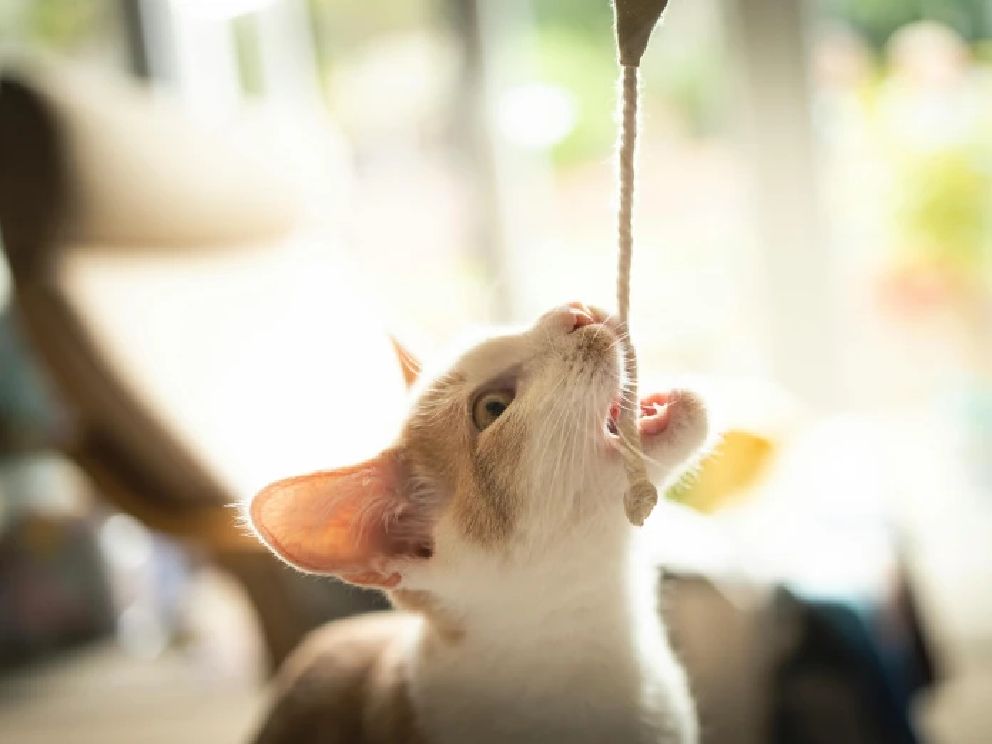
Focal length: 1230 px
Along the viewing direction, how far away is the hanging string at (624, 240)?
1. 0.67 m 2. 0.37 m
2
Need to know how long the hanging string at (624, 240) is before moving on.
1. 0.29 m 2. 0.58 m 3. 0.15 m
3
